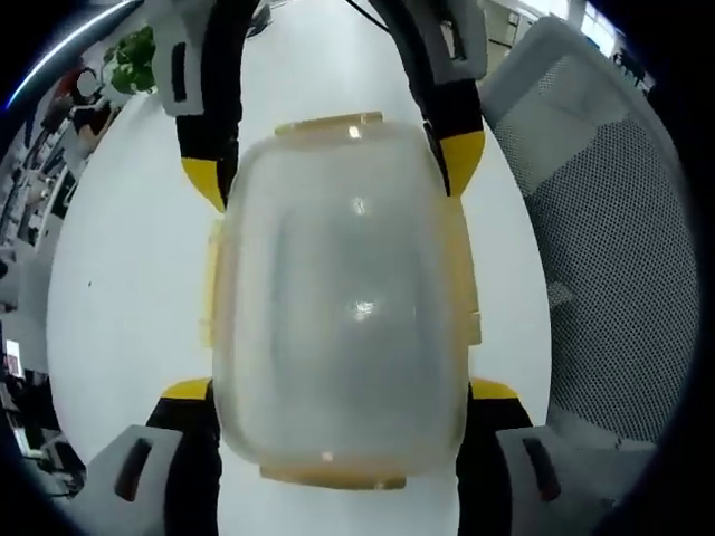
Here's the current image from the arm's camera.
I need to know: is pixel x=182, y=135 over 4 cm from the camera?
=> Yes.
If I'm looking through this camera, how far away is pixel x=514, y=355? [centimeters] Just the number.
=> 13.6
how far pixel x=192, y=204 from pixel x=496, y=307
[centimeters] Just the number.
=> 30.5
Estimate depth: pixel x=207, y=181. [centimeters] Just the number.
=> 9.8
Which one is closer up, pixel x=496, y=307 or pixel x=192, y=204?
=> pixel x=496, y=307
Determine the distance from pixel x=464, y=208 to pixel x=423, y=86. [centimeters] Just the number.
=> 12.9
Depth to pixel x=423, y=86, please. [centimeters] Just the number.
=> 6.2
